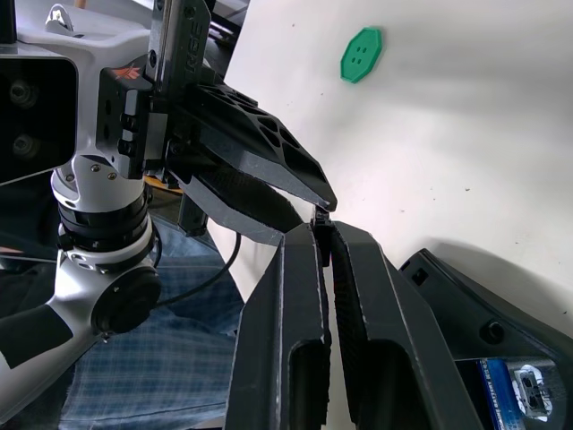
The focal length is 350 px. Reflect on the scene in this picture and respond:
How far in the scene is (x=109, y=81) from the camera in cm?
13.0

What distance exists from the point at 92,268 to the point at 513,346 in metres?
0.28

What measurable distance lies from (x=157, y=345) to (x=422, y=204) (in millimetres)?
665

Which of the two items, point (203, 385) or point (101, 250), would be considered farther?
point (203, 385)

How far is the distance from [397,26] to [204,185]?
0.22m

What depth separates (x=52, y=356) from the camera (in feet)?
0.90

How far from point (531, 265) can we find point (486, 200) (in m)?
0.04

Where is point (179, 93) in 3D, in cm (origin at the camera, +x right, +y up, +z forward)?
(-4.0, 4.5, 13.3)

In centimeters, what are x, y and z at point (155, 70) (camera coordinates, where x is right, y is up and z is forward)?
(-4.8, 5.2, 12.8)

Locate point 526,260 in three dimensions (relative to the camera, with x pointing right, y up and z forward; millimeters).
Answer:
(110, -22, 158)

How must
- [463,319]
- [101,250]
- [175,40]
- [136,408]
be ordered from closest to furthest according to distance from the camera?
[175,40] < [463,319] < [101,250] < [136,408]

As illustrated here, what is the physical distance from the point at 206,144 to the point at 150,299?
0.23m

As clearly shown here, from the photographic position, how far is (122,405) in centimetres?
65.2

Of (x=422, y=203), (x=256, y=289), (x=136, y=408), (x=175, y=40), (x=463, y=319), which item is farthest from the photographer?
(x=136, y=408)

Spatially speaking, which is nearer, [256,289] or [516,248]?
[256,289]

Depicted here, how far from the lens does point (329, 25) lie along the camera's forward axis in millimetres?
342

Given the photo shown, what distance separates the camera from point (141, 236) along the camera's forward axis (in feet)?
0.93

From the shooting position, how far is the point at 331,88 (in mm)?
316

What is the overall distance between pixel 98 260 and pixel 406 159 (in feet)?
0.78

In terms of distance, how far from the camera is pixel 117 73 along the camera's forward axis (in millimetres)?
131

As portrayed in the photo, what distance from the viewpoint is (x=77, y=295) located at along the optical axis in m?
0.28

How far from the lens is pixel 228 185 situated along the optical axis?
134 mm

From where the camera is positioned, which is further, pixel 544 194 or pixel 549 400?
pixel 544 194
